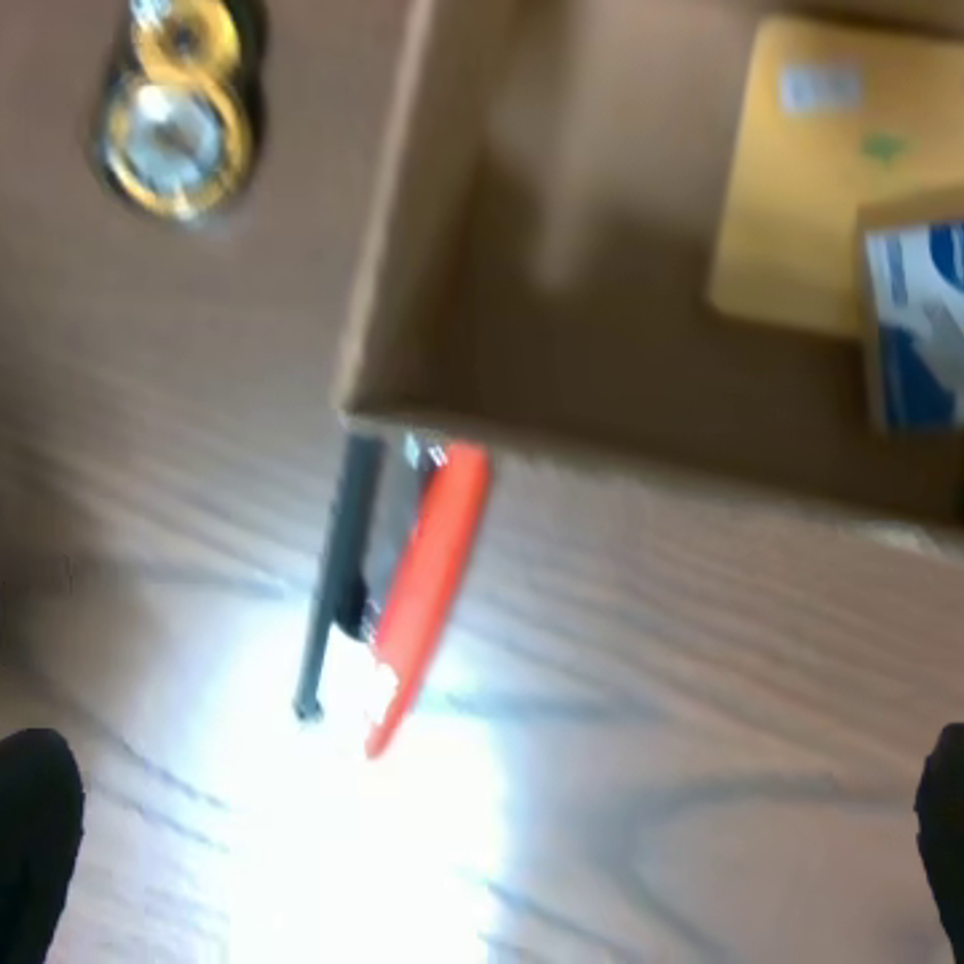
the tan spiral notepad at (x=887, y=119) vertical displacement from gripper boresight, wrist camera: up by 2.5 inches
the box at (x=542, y=346) alignment move from the gripper axis: right by 0.6 inches and up by 0.0 inches
the tan spiral notepad at (x=887, y=119) L/R of the fingertips: right
TCP to the tan spiral notepad at (x=887, y=119) along tool axis: 7.1 inches
